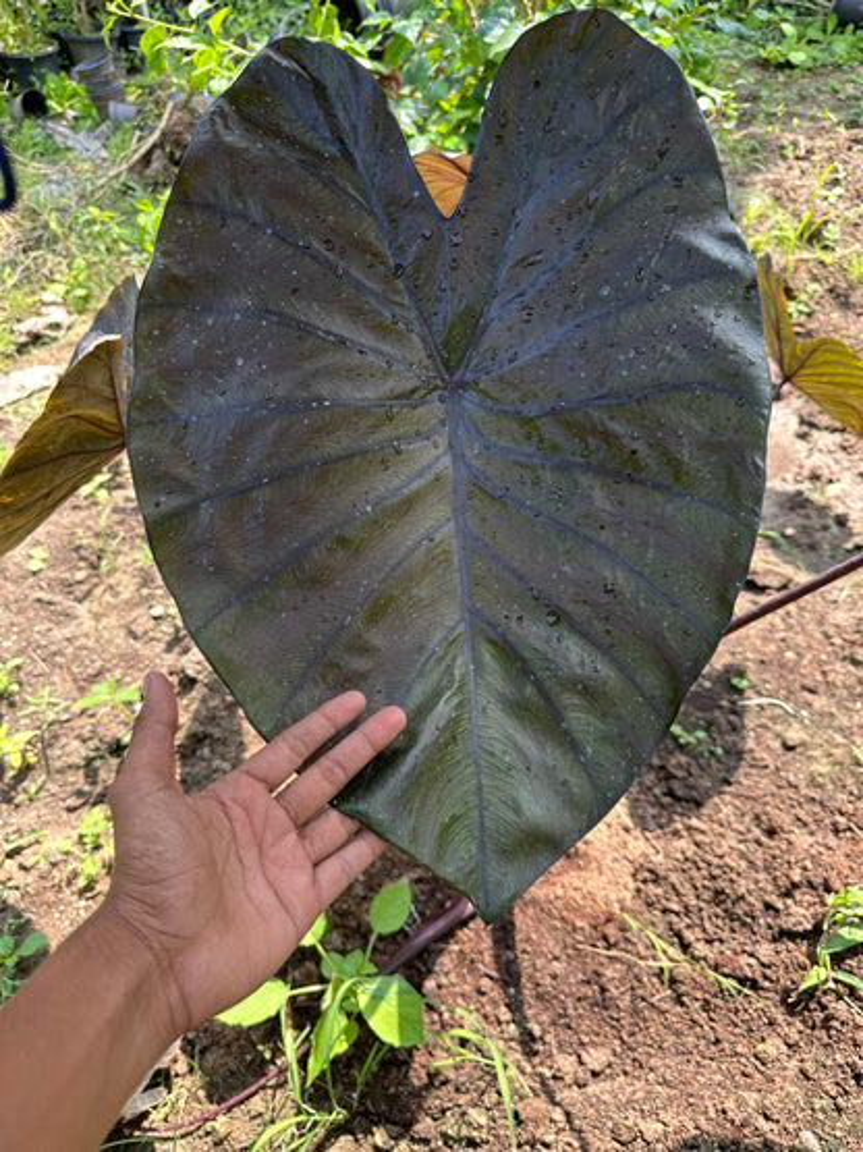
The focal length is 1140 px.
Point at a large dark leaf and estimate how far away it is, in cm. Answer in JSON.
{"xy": [461, 430], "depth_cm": 72.7}
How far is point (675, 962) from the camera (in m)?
0.91
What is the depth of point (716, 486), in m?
0.69
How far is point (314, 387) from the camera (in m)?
0.71
